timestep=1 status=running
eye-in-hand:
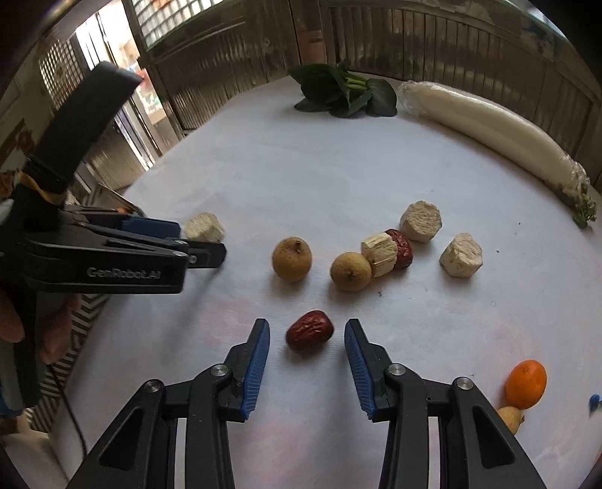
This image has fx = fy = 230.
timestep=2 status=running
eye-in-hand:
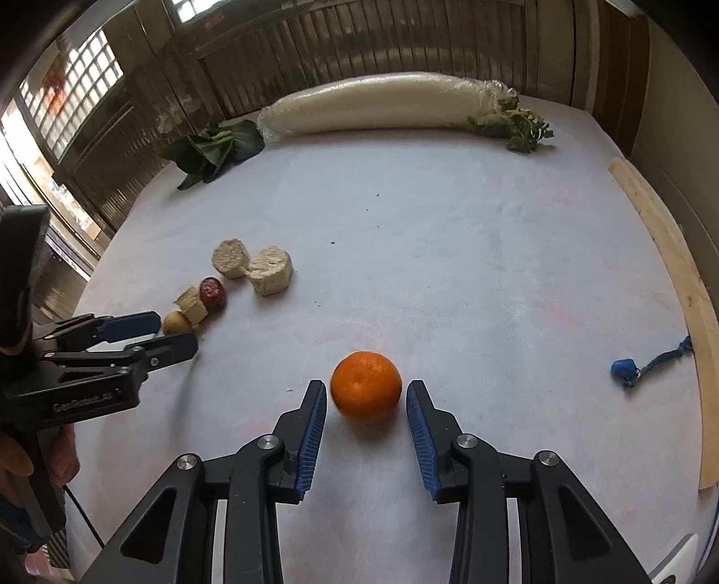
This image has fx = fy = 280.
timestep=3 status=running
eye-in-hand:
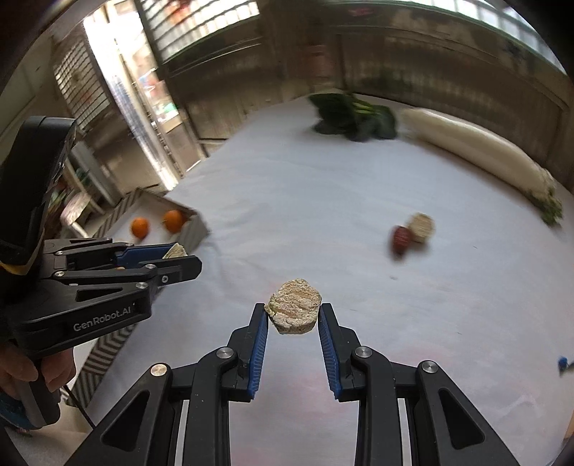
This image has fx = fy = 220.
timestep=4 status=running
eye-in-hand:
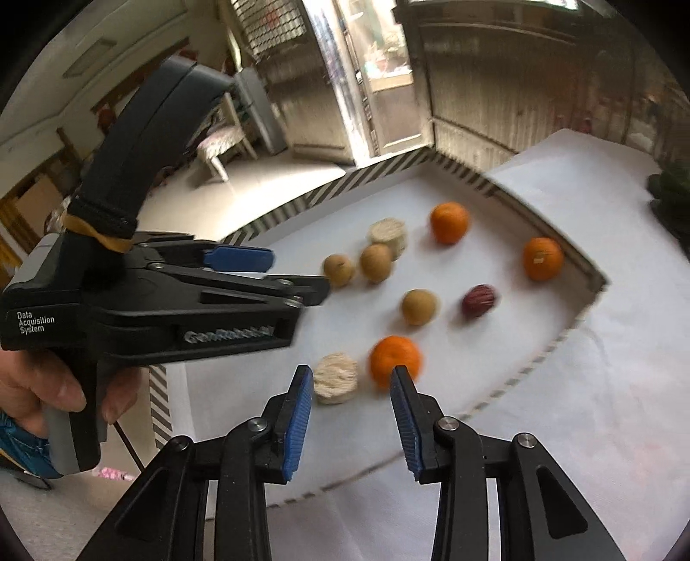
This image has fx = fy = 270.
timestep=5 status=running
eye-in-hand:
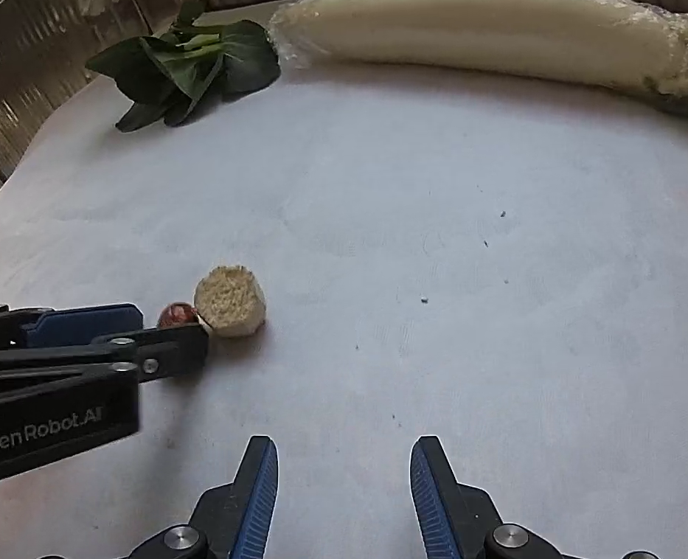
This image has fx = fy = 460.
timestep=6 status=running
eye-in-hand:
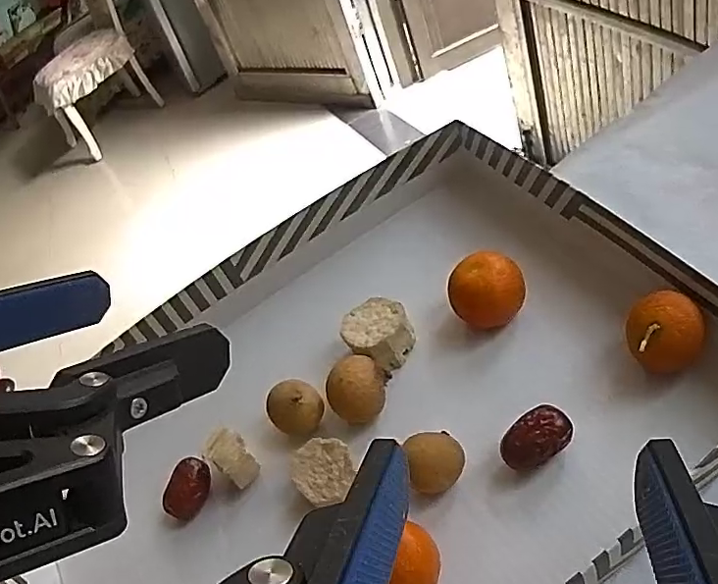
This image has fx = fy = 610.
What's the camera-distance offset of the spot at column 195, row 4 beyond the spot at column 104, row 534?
Approx. 223.4 centimetres
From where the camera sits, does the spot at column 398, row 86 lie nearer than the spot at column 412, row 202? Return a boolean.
False
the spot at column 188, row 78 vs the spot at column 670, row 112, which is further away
The spot at column 188, row 78
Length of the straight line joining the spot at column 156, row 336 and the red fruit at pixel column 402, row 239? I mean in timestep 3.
Approx. 26.9 centimetres
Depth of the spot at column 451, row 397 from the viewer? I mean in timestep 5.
Approx. 14.8 centimetres
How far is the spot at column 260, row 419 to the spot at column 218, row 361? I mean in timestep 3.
Approx. 11.4 centimetres
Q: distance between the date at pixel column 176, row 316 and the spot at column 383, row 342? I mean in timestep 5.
Approx. 8.4 centimetres
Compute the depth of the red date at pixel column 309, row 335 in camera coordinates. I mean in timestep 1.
Approx. 12.0 centimetres
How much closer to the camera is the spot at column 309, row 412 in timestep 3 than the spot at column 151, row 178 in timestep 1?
14.0 centimetres
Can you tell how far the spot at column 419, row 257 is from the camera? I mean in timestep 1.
Approx. 15.1 centimetres
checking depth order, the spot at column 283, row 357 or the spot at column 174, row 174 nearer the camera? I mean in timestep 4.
The spot at column 283, row 357
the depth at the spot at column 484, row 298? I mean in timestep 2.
Approx. 14.4 centimetres
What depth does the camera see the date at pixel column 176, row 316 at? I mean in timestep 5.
Approx. 17.8 centimetres
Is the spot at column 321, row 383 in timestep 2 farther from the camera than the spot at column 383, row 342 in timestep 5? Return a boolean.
False
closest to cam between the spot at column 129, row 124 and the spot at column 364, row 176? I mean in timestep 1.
The spot at column 364, row 176
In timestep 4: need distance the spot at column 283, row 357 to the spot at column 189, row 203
Approx. 294.6 centimetres
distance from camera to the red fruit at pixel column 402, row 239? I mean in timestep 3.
Approx. 19.1 centimetres
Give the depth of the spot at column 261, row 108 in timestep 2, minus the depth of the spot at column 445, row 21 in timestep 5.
17.9 centimetres
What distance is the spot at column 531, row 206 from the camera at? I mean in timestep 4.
Approx. 20.7 centimetres
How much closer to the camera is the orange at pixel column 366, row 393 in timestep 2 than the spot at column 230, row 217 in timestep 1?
8.9 centimetres
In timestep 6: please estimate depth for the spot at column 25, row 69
Approx. 365.2 centimetres
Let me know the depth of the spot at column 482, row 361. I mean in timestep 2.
Approx. 12.8 centimetres
